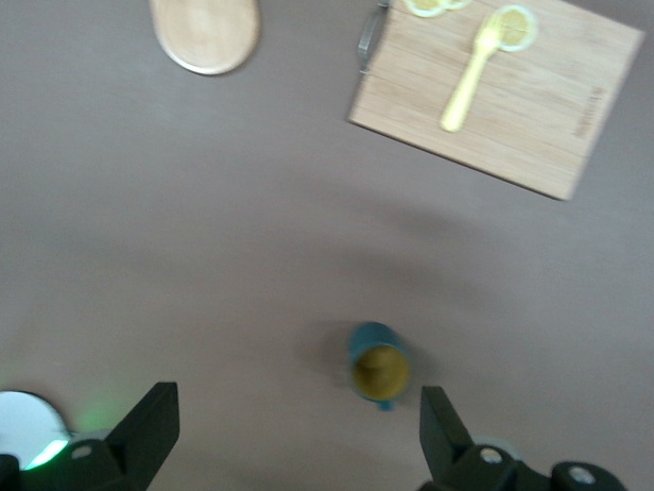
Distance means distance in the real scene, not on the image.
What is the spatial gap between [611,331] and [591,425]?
158 millimetres

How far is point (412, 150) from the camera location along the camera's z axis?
0.591m

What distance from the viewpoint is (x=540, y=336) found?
628 millimetres

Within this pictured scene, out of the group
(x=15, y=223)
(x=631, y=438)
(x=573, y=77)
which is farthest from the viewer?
(x=631, y=438)

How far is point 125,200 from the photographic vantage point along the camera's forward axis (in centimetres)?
60.1

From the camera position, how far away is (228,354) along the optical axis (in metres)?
0.631

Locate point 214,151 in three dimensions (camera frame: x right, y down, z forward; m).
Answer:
(-0.161, -0.135, 0.592)

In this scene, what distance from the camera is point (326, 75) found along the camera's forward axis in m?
0.578

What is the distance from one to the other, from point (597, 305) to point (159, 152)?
0.691 m

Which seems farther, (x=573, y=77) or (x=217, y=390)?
(x=217, y=390)

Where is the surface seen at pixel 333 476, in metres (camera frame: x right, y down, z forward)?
(0.011, 0.376, 0.659)

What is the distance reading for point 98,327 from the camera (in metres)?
0.626

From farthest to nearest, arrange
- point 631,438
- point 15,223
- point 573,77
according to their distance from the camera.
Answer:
point 631,438, point 15,223, point 573,77

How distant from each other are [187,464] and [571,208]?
71.6 centimetres

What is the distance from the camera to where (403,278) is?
0.617 metres

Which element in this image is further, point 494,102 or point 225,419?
point 225,419

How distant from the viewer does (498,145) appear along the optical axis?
1.897 feet

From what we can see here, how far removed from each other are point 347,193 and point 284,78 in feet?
0.606

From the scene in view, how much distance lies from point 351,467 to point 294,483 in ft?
0.320

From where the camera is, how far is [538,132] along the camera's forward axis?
577 millimetres

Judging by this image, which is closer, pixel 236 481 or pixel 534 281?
pixel 534 281

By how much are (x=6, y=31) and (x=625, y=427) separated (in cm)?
109.5

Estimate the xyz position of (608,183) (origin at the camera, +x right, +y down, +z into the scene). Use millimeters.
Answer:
(410, -90, 596)
